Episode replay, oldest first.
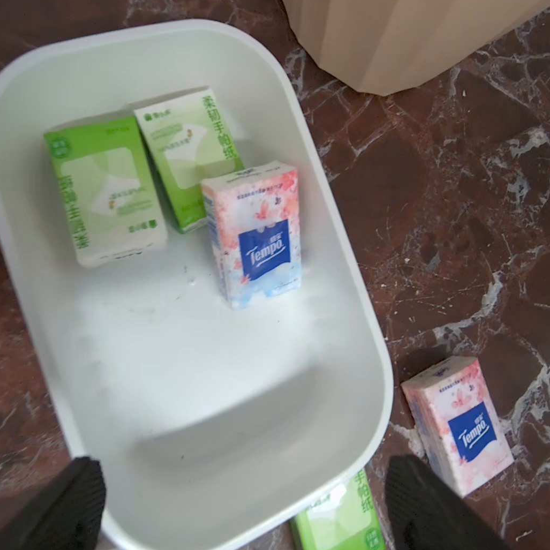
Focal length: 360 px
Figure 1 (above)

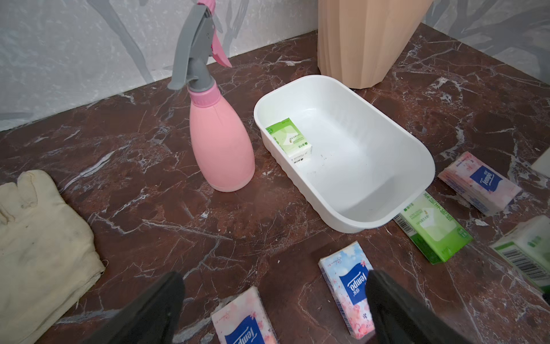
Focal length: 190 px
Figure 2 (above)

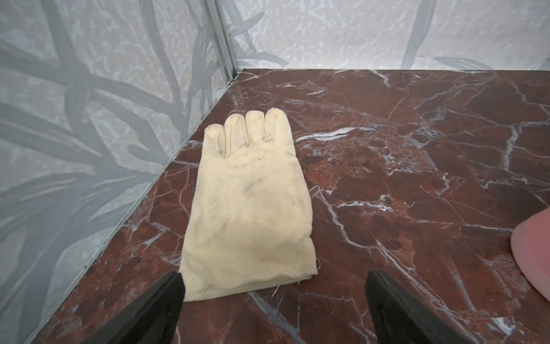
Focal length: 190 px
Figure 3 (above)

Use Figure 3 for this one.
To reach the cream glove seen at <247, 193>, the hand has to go left.
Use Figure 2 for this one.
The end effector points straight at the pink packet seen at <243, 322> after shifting 0.030 m left and 0.127 m down.
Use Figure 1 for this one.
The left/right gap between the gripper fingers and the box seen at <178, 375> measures 0.042 m left.
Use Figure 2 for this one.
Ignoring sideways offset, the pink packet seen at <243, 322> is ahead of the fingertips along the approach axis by 0.046 m.
